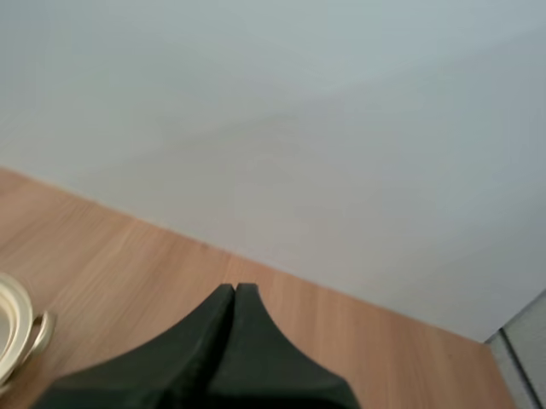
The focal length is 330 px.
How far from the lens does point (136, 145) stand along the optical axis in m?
0.500

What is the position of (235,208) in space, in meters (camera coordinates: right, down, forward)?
(-0.063, 0.001, 0.531)

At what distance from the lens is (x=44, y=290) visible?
42.4 cm

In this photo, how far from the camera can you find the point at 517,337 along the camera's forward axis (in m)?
0.547

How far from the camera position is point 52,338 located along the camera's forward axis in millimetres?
381

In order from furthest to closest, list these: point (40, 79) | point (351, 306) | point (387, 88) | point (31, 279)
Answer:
point (351, 306), point (40, 79), point (31, 279), point (387, 88)

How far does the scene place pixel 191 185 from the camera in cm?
52.3

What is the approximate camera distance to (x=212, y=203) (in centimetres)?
53.4

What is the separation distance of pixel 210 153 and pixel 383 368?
409 millimetres

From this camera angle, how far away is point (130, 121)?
48.1 cm

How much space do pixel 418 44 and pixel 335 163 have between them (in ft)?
0.557

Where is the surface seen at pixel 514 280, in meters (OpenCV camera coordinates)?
(0.375, 0.114, 0.511)

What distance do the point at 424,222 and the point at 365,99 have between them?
0.206m

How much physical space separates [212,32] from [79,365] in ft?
1.361

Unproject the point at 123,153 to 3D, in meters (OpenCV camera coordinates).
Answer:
(-0.237, -0.085, 0.514)

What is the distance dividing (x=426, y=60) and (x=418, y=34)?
0.030 meters

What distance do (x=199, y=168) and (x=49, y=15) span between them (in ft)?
0.874

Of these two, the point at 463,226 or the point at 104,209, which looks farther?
the point at 104,209

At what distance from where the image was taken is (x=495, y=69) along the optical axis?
0.364m

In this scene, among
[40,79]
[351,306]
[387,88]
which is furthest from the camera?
[351,306]

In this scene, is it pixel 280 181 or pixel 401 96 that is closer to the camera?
pixel 401 96

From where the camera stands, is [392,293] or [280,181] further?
[392,293]

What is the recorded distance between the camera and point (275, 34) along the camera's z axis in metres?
0.383
